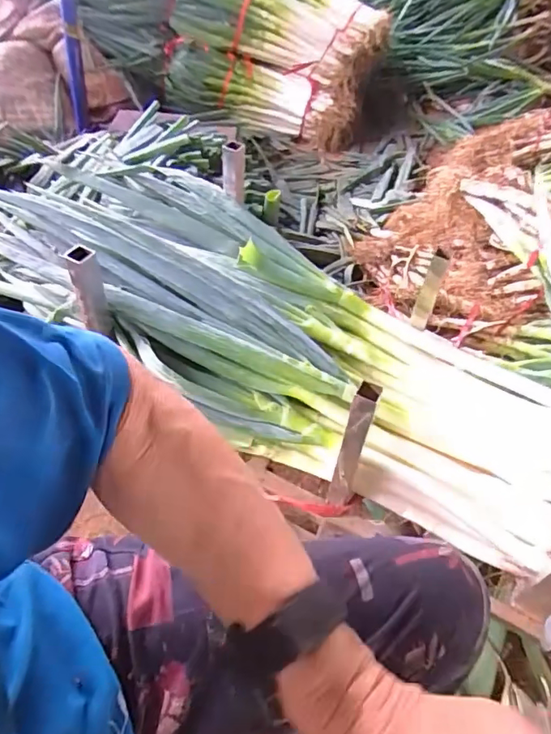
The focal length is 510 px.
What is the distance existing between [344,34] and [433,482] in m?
1.434

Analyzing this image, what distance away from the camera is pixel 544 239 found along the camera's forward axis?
0.966 m

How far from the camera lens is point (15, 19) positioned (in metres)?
1.516

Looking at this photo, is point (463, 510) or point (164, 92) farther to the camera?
point (164, 92)

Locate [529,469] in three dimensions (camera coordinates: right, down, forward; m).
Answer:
(0.337, 0.136, 0.678)

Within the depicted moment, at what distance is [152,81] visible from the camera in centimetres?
164.7

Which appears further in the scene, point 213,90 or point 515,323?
point 213,90

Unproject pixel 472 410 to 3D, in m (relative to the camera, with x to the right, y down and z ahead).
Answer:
(0.280, 0.062, 0.725)

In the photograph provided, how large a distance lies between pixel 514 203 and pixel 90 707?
3.397ft

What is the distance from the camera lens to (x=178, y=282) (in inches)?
27.36

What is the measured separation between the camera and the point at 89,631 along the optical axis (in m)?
0.361

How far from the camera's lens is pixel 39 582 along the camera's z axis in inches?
14.64

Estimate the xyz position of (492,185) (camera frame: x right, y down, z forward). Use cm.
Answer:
(43.1, -36.1, 100.1)

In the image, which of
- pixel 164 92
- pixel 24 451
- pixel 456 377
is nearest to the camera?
pixel 24 451

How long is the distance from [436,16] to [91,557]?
2.076m

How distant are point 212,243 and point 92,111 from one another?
1087 millimetres

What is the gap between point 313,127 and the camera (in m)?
1.574

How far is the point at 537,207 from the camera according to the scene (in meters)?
0.958

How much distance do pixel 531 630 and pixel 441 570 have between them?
0.349 metres

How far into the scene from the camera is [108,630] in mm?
375

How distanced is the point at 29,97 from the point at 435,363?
146.1cm

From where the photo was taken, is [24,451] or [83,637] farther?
[83,637]

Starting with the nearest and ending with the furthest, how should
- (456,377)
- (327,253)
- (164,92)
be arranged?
(456,377) → (327,253) → (164,92)
